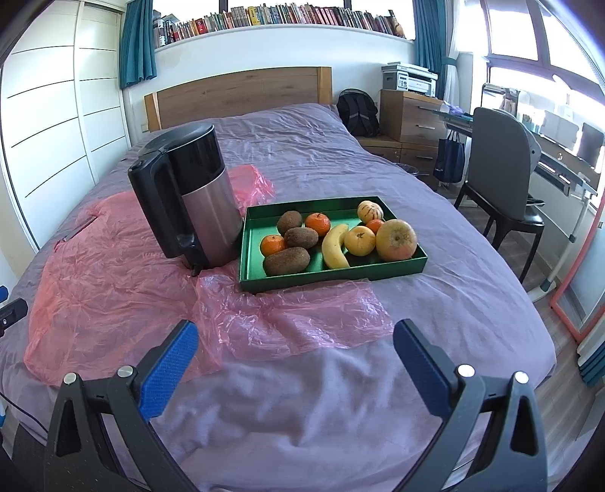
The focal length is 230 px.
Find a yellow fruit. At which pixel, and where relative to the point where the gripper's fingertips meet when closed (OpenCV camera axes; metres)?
(359, 241), offset (0.101, -0.056, 0.234)

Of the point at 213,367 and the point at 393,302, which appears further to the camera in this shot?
the point at 393,302

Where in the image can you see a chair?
(498, 189)

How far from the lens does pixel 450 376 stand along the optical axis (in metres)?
0.058

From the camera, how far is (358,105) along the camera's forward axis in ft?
4.933

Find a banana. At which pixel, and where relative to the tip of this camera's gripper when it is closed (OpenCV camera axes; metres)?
[334, 246], offset (0.059, -0.047, 0.233)

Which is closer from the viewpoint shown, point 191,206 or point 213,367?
point 213,367

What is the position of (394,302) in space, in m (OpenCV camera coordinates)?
(0.134, 0.067, 0.292)

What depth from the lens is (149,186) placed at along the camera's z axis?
0.745 ft

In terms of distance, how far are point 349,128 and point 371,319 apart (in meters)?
1.660

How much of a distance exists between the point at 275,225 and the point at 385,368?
342 millimetres

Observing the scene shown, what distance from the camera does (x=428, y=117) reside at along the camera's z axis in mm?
1362

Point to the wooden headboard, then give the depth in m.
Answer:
(242, 94), 1.461 m

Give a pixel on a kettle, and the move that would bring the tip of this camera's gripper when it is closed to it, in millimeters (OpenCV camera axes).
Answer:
(188, 197), offset (-155, -117, 174)

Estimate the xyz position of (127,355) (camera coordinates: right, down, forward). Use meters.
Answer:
(-0.231, 0.140, 0.234)

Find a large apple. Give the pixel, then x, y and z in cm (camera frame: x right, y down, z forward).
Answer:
(395, 240), at (15.4, -2.0, 33.5)

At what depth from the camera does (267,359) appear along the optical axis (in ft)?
0.791

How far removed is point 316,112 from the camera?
4.525 ft

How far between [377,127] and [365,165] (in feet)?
3.709

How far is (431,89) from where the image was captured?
129.9 cm

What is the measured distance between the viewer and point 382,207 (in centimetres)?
47.2

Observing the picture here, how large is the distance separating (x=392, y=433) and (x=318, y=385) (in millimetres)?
98

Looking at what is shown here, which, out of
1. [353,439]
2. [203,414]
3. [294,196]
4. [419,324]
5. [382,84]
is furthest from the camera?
[382,84]
